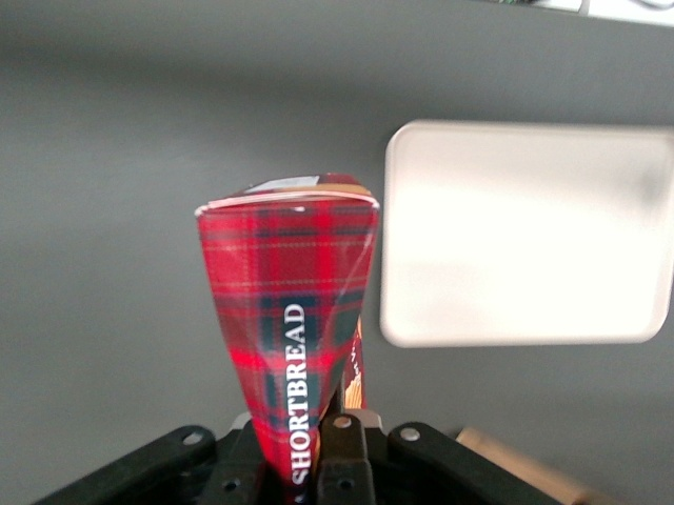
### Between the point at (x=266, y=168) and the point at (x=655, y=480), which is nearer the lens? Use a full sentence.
Between the point at (x=655, y=480) and the point at (x=266, y=168), the one that comes first in depth is the point at (x=266, y=168).

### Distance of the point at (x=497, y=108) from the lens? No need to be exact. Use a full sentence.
The z-distance from the camera to the point at (x=497, y=108) is 0.48 metres.

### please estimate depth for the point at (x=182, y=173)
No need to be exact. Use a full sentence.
In this image, the depth of the point at (x=182, y=173) is roughly 0.46 metres.

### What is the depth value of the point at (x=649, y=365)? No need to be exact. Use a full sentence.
The camera is separated from the point at (x=649, y=365) by 0.56 metres.

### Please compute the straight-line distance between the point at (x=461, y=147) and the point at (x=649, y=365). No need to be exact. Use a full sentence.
The point at (x=461, y=147) and the point at (x=649, y=365) sit about 0.40 metres from each other.

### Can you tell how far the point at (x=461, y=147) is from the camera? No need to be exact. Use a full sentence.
The depth of the point at (x=461, y=147) is 0.48 metres.

